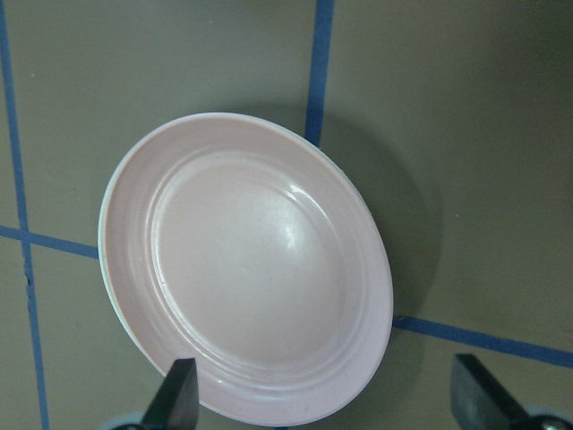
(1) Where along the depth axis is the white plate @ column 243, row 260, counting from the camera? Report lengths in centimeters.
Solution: Roughly 28.1 centimeters from the viewpoint.
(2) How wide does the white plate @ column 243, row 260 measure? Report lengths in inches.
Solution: I'd put it at 7.9 inches.
